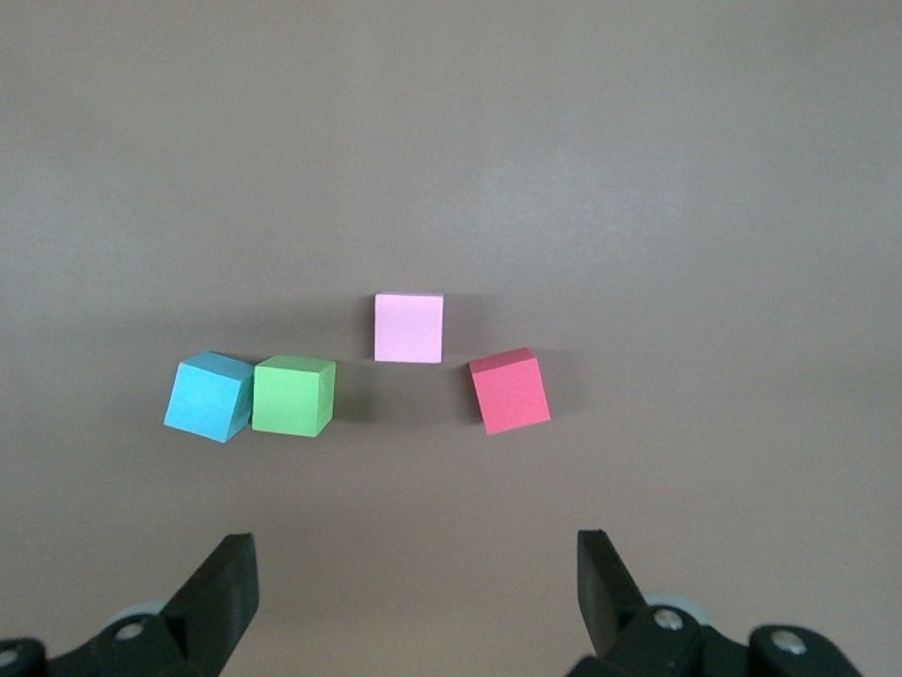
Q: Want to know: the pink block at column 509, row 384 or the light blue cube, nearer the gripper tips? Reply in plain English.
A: If you compare the pink block at column 509, row 384 and the light blue cube, the one nearest the gripper jaws is the pink block.
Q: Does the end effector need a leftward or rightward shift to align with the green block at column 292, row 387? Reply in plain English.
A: In the photo, the green block at column 292, row 387 is found to the left of the gripper.
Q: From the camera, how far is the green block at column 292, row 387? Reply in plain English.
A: From where the picture was taken, the green block at column 292, row 387 is about 48.9 centimetres away.
